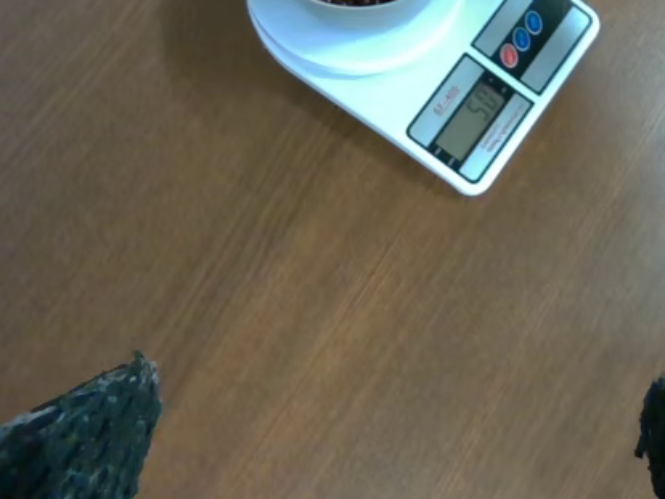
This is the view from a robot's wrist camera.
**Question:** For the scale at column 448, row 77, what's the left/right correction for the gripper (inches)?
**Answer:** right: 1.0

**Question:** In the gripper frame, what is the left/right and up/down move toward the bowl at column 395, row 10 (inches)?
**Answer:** left: 0.3, then up: 1.9

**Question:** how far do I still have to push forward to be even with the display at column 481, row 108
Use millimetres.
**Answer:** 257

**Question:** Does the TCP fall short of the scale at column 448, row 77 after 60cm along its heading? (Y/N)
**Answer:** N

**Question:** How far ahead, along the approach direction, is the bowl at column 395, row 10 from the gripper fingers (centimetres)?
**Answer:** 23.3

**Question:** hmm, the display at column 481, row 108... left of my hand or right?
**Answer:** right

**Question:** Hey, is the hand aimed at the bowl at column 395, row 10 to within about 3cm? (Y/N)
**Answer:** N

